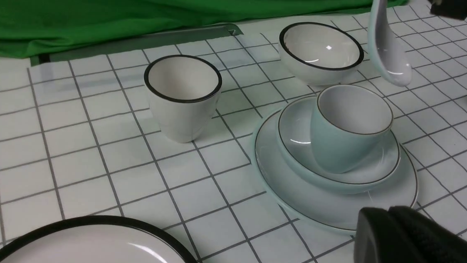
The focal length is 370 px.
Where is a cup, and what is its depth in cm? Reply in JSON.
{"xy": [345, 131], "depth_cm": 35.3}
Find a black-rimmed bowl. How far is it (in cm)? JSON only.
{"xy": [321, 52], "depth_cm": 54.1}
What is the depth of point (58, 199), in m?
0.350
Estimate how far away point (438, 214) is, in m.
0.404
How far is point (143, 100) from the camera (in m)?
0.461
